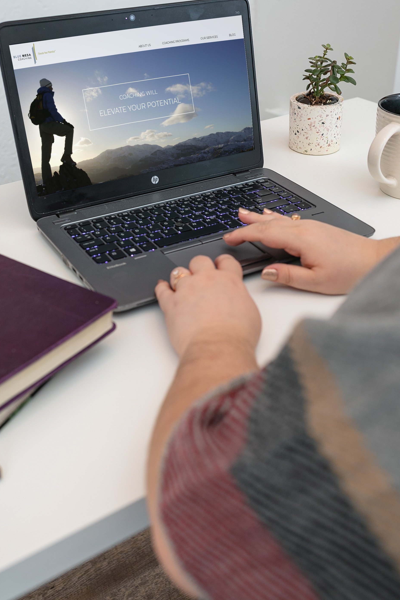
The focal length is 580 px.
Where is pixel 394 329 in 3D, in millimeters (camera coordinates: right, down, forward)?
(91, 14, 275)

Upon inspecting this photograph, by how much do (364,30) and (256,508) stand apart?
6.99 ft

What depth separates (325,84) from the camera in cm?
103

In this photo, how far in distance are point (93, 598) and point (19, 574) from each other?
2.82ft

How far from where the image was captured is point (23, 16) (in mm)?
1990

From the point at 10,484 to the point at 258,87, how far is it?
2.51 m

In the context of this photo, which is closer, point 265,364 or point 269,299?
point 265,364

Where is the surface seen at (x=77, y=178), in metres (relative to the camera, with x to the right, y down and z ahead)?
(-0.18, -0.18, 0.84)

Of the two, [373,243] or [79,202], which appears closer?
[373,243]

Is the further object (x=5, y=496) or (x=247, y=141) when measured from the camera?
(x=247, y=141)

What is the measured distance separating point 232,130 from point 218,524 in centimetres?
74

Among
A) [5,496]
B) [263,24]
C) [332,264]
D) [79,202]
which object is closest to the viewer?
[5,496]

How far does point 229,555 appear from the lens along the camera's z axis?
0.32m

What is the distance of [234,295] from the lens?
24.0 inches

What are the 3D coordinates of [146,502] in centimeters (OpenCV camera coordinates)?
(-4, 16, 46)

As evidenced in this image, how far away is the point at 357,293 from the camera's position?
341 mm

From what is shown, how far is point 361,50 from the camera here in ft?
6.90

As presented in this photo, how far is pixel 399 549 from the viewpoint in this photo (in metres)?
0.27

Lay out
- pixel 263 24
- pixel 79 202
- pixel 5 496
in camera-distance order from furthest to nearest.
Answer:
pixel 263 24 → pixel 79 202 → pixel 5 496

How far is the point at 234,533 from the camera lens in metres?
0.32

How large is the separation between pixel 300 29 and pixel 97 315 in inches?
86.8

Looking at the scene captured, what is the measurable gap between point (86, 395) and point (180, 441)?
8.8 inches

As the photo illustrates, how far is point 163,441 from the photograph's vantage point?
428 millimetres
